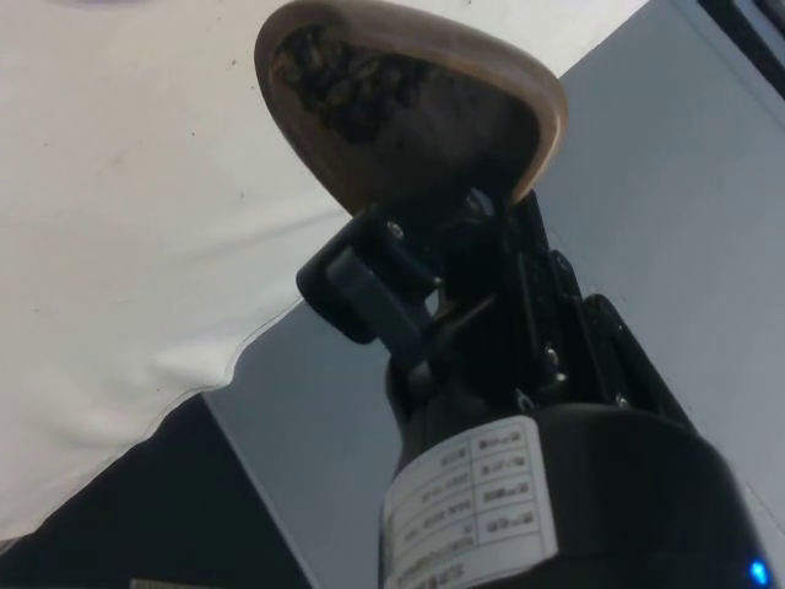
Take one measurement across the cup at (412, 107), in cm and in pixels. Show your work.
Real size ≈ 8.1 cm
Endpoints: (268, 107), (567, 107)
Size in pixels = 567 - 268 = 299 px
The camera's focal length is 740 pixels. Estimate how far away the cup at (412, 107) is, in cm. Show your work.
Distance = focal length · real size / size in pixels = 740 · 8.1 / 299 = 20.0 cm
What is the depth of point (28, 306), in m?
0.526
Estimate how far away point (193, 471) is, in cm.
133.5
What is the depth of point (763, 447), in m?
1.183
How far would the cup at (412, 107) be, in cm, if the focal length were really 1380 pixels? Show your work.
Distance = focal length · real size / size in pixels = 1380 · 8.1 / 299 = 37.4 cm
